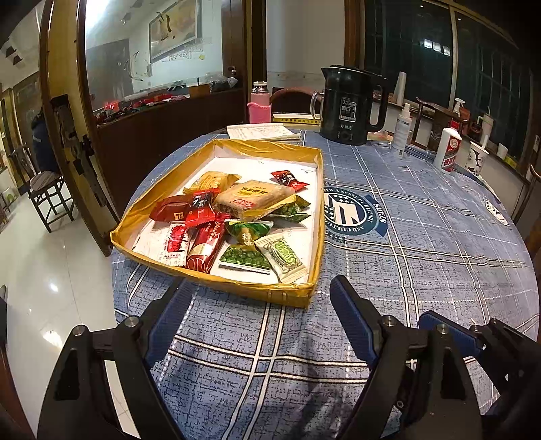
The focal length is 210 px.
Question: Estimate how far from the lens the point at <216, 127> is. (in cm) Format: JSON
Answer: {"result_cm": 151}

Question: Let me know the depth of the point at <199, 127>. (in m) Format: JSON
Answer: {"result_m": 1.39}

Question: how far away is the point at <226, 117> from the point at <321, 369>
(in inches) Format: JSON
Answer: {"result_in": 68}

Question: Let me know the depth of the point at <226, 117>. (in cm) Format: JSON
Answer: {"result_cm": 153}

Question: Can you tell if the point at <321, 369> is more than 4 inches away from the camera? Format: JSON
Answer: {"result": true}

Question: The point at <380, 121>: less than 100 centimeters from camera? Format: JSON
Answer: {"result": true}

